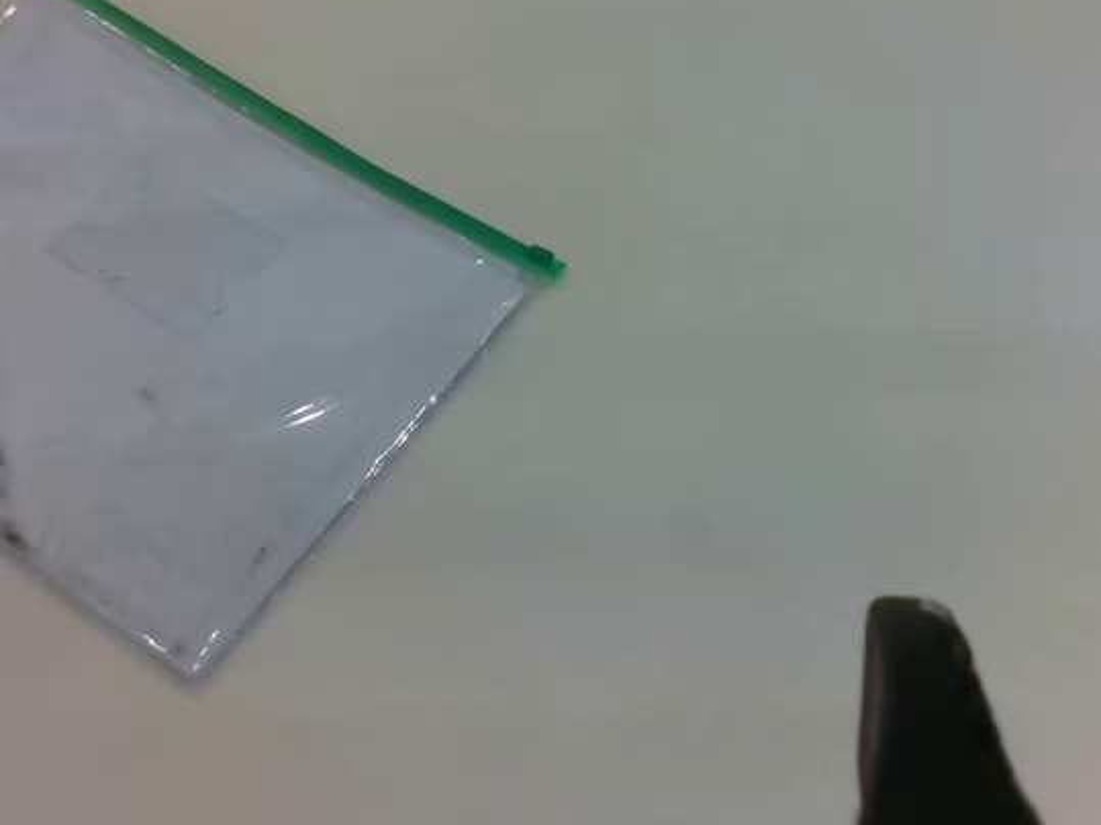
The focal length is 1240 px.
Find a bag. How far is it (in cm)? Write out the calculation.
Location: (227, 356)
Edges: (34, 571), (292, 116)
Apparent size = sqrt((292 - 34)**2 + (571 - 116)**2) = 523 px
Real size ~ 23.4 cm
Distance from the camera = focal length * real size / apparent size = 1240 * 23.4 / 523 = 55.5 cm
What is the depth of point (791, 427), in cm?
52.4
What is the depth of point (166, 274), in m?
0.555
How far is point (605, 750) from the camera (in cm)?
45.7
